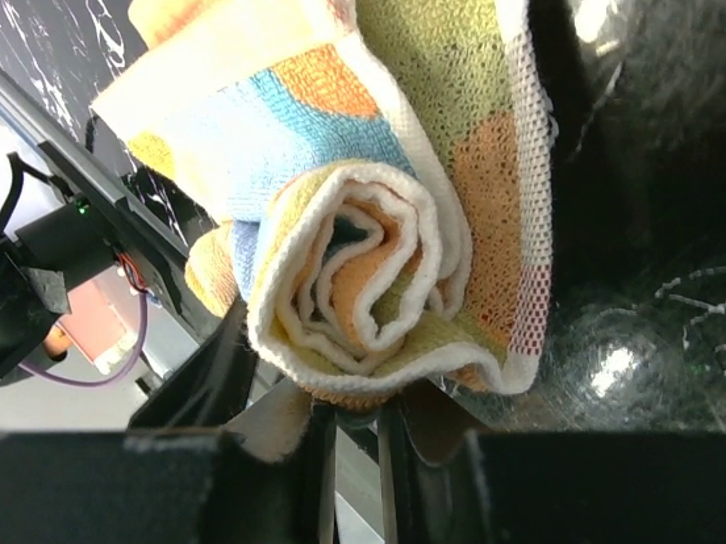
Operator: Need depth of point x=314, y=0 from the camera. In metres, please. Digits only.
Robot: 0.099
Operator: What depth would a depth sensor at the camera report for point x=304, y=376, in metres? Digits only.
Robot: 0.097
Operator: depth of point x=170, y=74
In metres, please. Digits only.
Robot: 0.141
